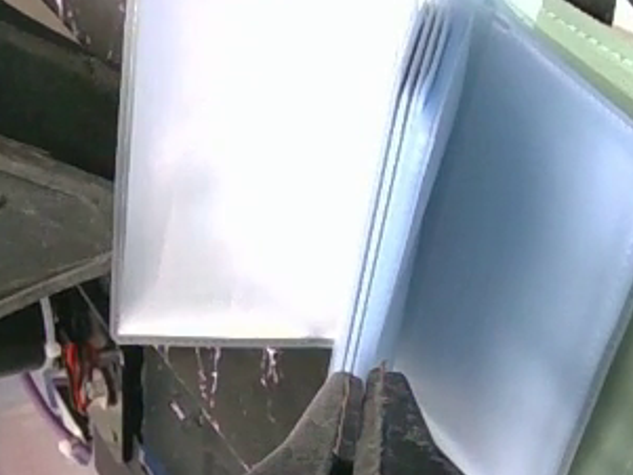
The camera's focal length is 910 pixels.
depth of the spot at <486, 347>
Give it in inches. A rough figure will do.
7 inches

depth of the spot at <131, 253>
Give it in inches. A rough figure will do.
8 inches

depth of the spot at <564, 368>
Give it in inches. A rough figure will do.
7 inches

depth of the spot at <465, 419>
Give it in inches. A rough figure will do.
8 inches

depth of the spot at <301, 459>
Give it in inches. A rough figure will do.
4 inches

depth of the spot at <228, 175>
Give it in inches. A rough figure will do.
7 inches

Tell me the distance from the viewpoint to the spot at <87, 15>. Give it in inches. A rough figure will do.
16 inches

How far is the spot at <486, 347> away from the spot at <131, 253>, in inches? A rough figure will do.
3 inches

